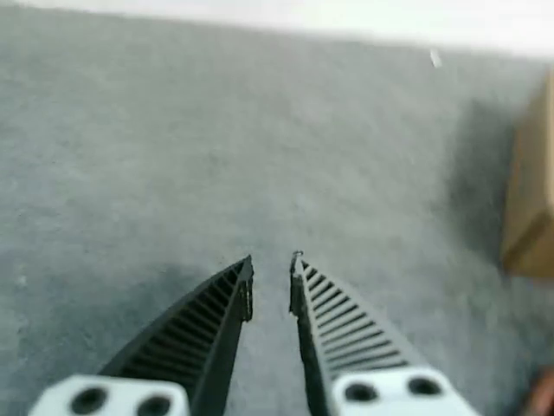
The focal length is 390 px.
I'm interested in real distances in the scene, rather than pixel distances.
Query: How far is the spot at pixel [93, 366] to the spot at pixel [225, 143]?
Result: 18 centimeters
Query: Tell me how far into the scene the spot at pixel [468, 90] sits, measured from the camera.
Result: 35 centimeters
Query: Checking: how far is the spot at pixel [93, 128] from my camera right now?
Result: 31 centimeters
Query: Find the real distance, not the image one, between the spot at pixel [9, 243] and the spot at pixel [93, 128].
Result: 12 centimeters
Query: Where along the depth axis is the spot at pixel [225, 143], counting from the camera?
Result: 30 centimeters
